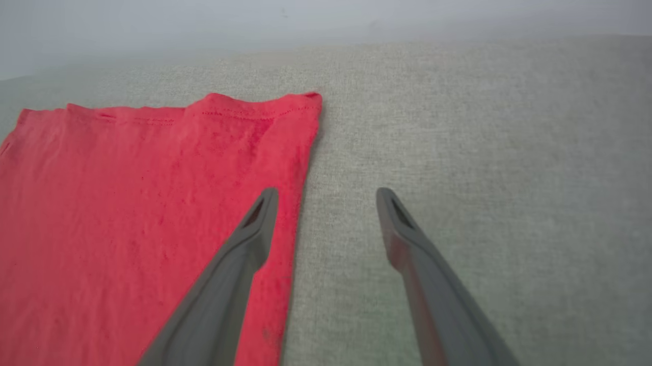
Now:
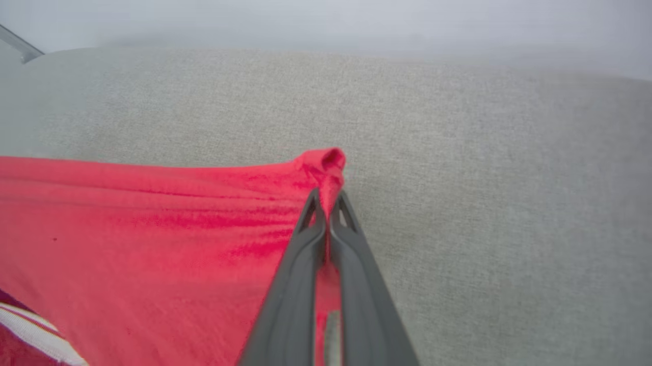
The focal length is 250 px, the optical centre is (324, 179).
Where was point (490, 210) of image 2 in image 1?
[500, 224]
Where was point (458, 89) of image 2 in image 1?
[430, 68]
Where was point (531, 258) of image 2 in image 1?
[571, 289]
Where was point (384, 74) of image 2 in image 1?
[336, 62]
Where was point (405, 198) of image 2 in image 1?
[379, 220]
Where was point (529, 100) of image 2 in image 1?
[522, 71]
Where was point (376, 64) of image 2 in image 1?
[326, 51]
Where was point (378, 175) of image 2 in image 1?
[338, 192]
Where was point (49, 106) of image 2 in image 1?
out of view
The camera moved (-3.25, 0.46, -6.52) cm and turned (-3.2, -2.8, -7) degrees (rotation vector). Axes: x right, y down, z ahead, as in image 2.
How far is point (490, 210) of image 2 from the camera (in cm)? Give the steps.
Match in image 1: (500, 224)
Lens distortion: small
With the camera's turn undone = (500, 224) rotated by (3.2, 2.8, 7) degrees = (511, 233)
Shift in y = 233 − 210 = 23 px
Pixels from centre = 233 − 179 = 54 px
Depth = (focal length × move down − pixels from centre × move ahead) / shift = (250 × 0.46 − 54 × (-6.52)) / 23 = (115 − (-352.08)) / 23 = 467.08 / 23 = 20.3 cm
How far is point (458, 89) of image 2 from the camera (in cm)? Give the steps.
Match in image 1: (430, 68)
Lens distortion: small
With the camera's turn undone = (430, 68) rotated by (3.2, 2.8, 7) degrees = (462, 63)
Shift in y = 63 − 89 = -26 px
Pixels from centre = 63 − 179 = -116 px
Depth = (focal length × move down − pixels from centre × move ahead) / shift = (250 × 0.46 − (-116) × (-6.52)) / (-26) = (115 − 756.32) / (-26) = -641.32 / (-26) = 24.7 cm
